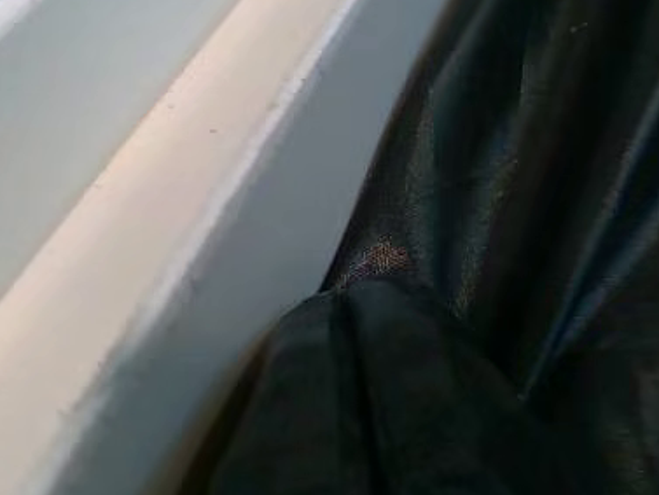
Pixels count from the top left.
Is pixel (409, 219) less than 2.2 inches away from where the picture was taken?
No.
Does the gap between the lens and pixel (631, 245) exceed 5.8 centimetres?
Yes.
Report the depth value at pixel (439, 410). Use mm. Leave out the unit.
64
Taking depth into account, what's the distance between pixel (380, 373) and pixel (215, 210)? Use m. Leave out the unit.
0.024
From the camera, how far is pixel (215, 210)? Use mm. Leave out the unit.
75
